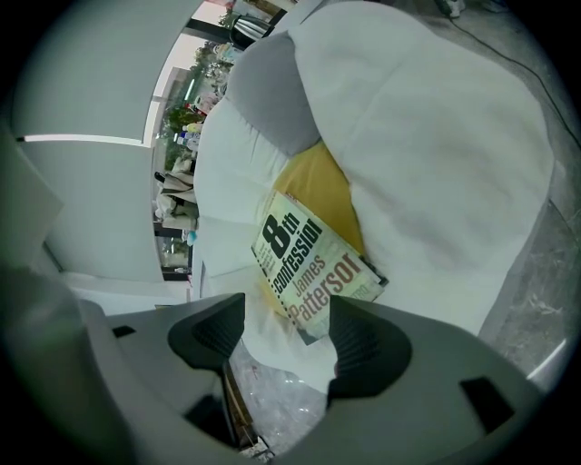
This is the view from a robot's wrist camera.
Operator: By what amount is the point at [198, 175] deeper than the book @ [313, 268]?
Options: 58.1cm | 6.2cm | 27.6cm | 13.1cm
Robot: 27.6cm
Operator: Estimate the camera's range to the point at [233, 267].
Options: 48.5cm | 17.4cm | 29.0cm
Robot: 48.5cm
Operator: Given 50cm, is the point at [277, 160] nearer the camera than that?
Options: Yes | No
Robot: Yes
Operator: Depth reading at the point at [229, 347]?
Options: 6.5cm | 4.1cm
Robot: 6.5cm
